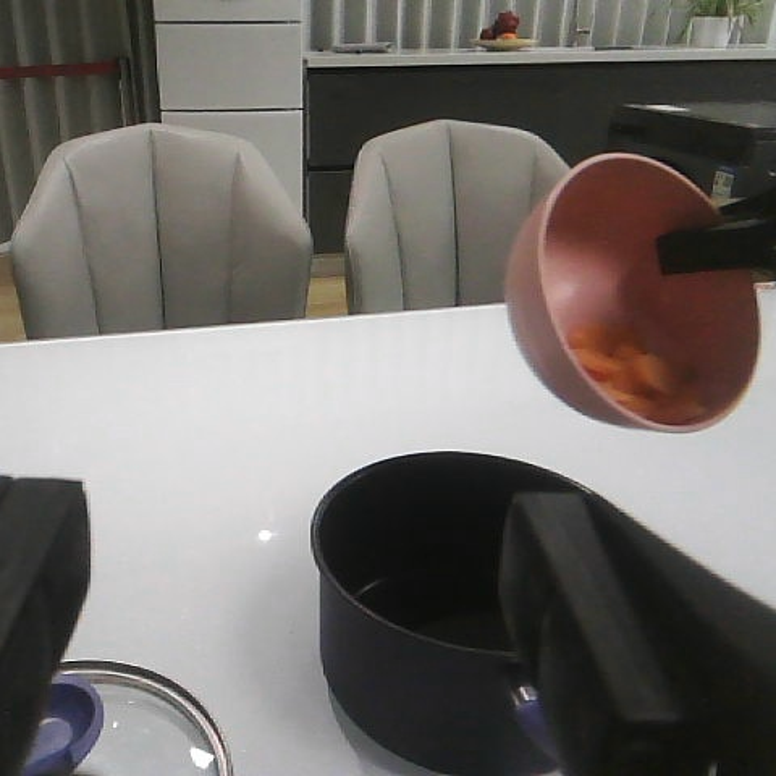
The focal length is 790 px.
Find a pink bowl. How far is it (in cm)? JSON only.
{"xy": [582, 267], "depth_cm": 41.8}
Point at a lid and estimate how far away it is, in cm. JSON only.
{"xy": [159, 731], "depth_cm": 40.7}
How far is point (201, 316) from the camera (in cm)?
138.9
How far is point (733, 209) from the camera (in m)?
0.390
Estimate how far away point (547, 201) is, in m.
0.362
